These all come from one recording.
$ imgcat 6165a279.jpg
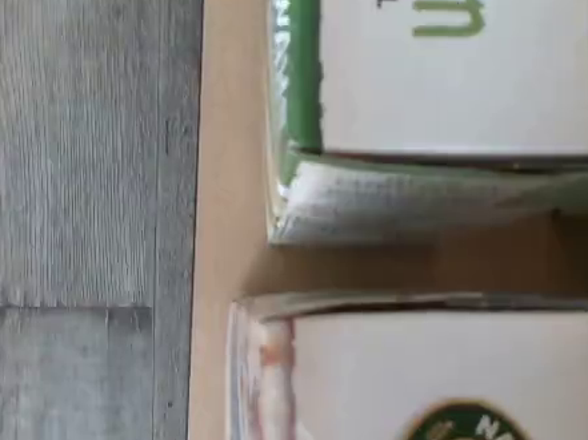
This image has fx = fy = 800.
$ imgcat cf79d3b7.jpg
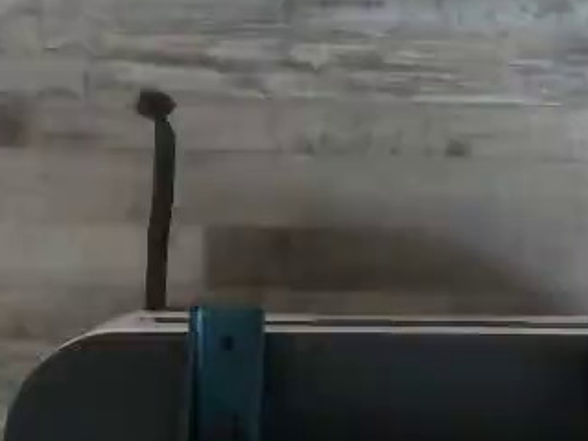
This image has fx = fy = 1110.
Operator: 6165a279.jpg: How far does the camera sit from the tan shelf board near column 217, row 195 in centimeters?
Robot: 31.5cm.
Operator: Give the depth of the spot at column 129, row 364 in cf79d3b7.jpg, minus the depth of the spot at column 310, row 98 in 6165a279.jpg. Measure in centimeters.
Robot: 56.7cm.
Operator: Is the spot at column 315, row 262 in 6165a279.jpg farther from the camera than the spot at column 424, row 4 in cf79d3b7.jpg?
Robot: No.
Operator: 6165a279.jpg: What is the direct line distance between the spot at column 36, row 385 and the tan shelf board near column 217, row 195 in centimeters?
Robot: 14.8cm.
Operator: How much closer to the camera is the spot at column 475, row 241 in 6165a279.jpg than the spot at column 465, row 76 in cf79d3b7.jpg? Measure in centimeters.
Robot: 65.5cm.
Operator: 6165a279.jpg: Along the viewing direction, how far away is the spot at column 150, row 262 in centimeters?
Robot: 39.1cm.
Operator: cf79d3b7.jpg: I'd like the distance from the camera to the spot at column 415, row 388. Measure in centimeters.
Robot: 66.6cm.
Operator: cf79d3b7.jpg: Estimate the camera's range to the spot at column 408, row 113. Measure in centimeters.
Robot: 97.7cm.
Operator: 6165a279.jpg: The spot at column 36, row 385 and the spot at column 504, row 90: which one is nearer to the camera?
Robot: The spot at column 504, row 90.
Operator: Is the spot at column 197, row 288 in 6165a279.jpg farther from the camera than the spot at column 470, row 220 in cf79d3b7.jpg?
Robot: No.
